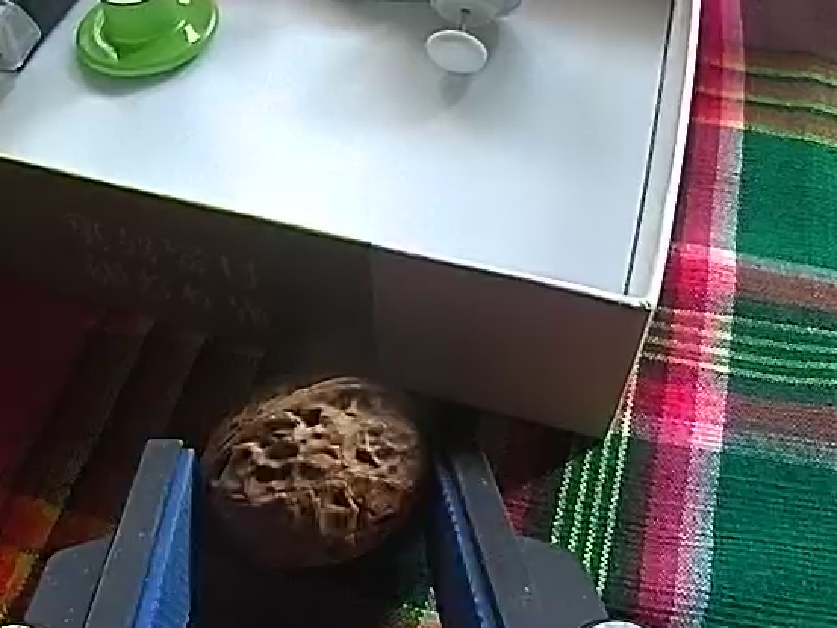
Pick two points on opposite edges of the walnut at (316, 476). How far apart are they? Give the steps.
Physical span ≈ 2.3 cm
Edges: (301, 383), (332, 565)
Apparent span = √((332 − 301)² + (565 − 383)²) = 185 px
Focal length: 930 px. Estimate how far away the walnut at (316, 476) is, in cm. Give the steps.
Distance = focal length × physical span / apparent span = 930 × 2.3 / 185 = 11.6 cm
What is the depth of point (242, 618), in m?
0.124
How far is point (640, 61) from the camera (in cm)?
18.9
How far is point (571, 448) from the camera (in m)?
0.136
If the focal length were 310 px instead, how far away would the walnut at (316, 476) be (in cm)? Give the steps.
Distance = focal length × physical span / apparent span = 310 × 2.3 / 185 = 3.9 cm
